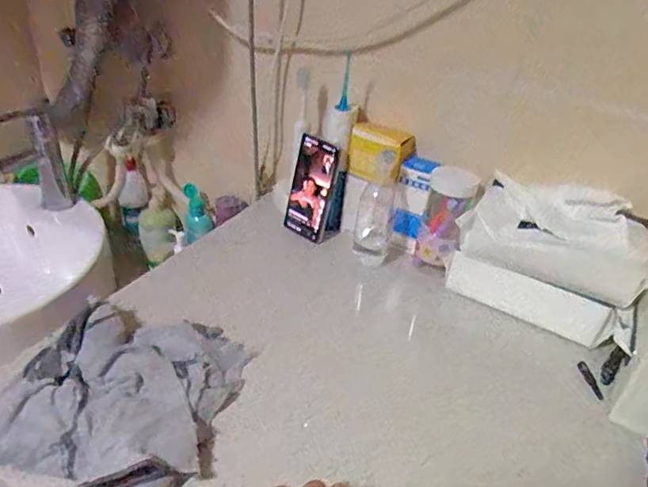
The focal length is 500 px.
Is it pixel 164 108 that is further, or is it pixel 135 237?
pixel 135 237

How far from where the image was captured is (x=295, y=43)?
78.7 cm

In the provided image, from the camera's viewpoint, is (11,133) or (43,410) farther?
(11,133)

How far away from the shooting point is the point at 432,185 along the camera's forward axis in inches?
28.08

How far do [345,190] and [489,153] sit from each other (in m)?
0.247

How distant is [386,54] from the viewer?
714 mm

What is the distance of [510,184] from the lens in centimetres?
69.4

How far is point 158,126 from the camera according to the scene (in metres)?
0.964

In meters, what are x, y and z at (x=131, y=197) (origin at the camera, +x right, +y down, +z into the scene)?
(-0.410, -0.099, 1.071)

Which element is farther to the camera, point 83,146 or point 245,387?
point 83,146

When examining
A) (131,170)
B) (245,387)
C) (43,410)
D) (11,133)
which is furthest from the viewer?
(131,170)

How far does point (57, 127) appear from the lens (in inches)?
37.54

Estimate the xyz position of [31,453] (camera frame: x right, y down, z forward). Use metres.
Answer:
(-0.260, 0.186, 0.448)

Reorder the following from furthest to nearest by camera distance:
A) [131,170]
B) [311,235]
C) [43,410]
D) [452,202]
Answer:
[131,170] > [311,235] > [452,202] > [43,410]

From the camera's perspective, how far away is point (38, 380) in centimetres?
51.2

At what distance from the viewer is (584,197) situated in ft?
2.206

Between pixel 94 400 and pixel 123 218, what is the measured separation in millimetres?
673

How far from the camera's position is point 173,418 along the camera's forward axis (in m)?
0.479

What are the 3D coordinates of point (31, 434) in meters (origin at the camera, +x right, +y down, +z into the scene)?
(-0.262, 0.171, 0.451)

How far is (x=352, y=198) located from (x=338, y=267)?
0.111 m

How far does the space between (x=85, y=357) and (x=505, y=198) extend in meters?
0.542

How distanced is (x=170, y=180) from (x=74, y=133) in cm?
20.1

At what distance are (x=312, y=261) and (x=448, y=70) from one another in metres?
0.350
